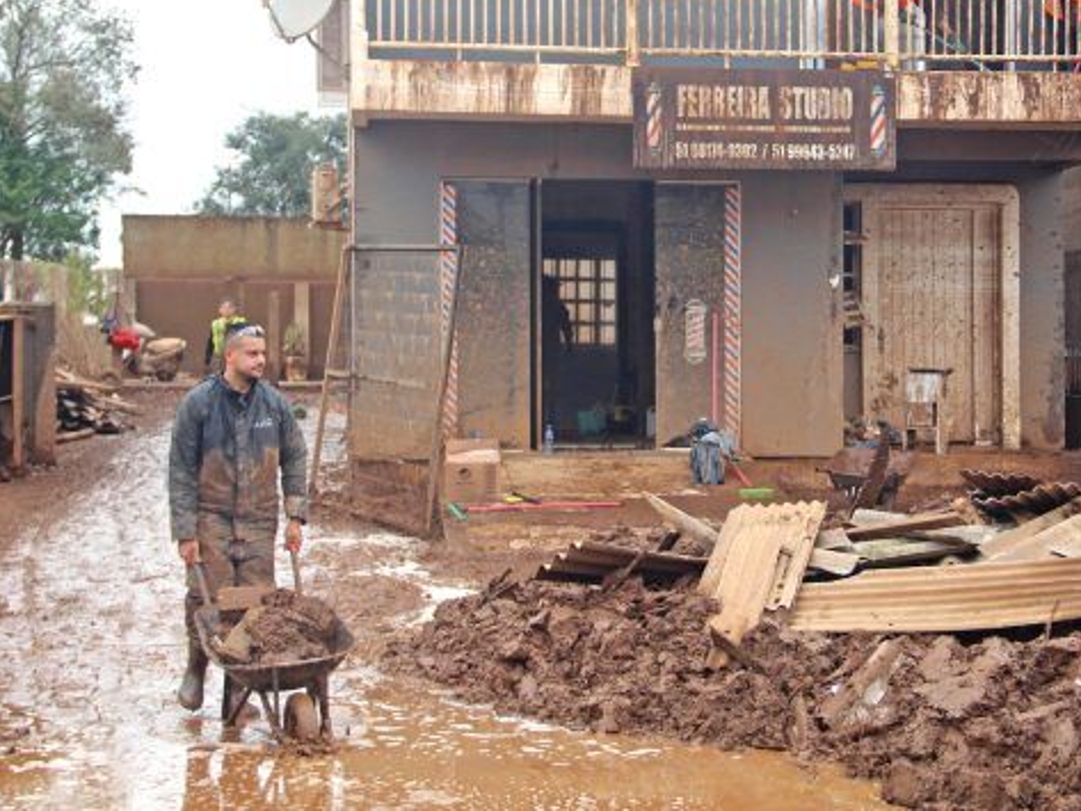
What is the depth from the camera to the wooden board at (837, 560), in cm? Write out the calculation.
Opposite edges: (809, 558), (858, 566)
Real size across the line of sight ≈ 26.4 cm
Apparent size = √((858 − 809)² + (566 − 558)²) = 50 px
Focal length ≈ 1540 px
Distance = focal length × real size ÷ apparent size = 1540 × 26.4 ÷ 50 = 813.1 cm
